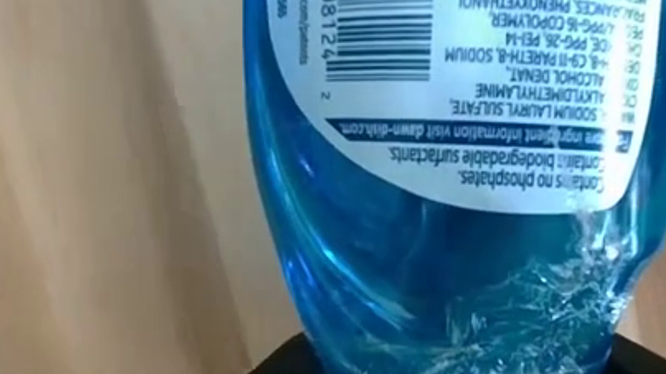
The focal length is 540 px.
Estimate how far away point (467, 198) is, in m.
0.07
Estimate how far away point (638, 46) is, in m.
0.07
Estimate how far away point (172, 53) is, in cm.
11.8
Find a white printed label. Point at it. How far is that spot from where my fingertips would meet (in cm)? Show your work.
Where the fingertips would meet: at (463, 335), depth ≈ 10.9 cm
White printed label: at (469, 53), depth ≈ 6.6 cm
Ahead = object depth - fingertip depth = 6.6 - 10.9 = -4.3 cm
Right of the fingertips ≈ -0.4 cm
Down from the fingertips ≈ -4.2 cm
Total distance = √(ahead² + right² + down²) = √((-4.3)² + (-0.4)² + (-4.2)²) = 6.0 cm
